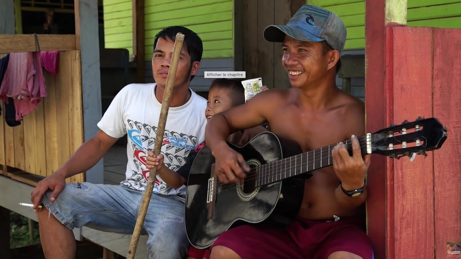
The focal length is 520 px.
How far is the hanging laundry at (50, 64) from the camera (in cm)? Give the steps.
Edges: (52, 51), (52, 73)
True size ≈ 17.6 cm
Size in pixels = 73 - 51 = 22 px
Depth = focal length × true size / size in pixels = 520 × 17.6 / 22 = 416.0 cm
